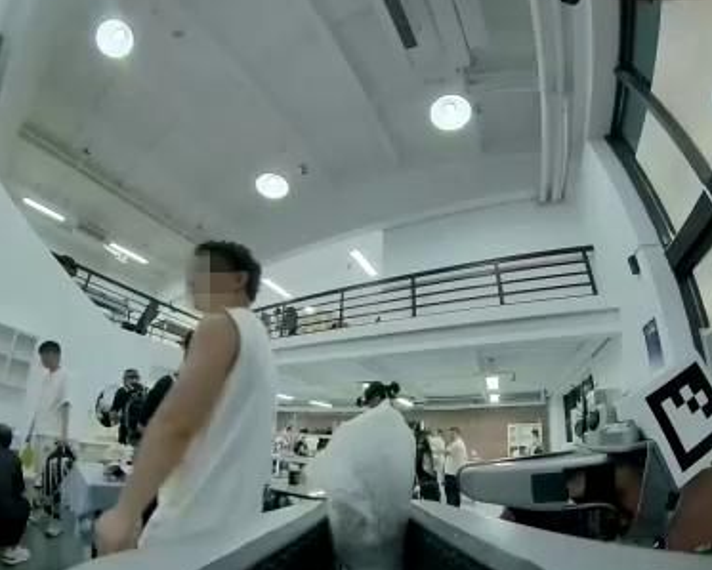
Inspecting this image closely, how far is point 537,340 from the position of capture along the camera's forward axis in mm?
3656

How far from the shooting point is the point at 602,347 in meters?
3.813

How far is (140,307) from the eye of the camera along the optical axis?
6055mm

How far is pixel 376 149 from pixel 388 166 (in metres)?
0.484

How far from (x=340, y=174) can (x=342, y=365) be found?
4.019 m

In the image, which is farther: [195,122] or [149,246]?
[149,246]

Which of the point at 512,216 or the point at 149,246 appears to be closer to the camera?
the point at 512,216

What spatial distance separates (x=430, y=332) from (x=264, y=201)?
4.864 meters

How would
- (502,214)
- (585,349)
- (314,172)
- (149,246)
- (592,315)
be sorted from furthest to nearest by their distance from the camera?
(149,246) → (314,172) → (502,214) → (585,349) → (592,315)

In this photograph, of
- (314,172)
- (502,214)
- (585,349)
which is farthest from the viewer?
(314,172)

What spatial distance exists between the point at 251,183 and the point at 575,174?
246.12 inches

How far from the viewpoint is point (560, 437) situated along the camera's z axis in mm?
6234

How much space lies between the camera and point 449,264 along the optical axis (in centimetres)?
516.1

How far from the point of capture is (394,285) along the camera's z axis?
17.618 ft

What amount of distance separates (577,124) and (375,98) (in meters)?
3.229

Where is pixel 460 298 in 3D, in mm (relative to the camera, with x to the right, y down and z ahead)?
(1742, 179, 4675)

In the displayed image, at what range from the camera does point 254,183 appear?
6.340 meters

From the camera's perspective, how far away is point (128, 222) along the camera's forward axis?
6.615 meters

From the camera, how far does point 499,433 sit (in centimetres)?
713.5

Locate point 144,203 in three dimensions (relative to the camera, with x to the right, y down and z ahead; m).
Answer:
(-5.099, -2.242, 6.347)

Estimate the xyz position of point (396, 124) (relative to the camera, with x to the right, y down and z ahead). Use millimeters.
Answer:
(721, -3048, 5348)

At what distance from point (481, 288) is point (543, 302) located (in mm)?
1058

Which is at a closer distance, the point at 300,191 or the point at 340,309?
the point at 340,309
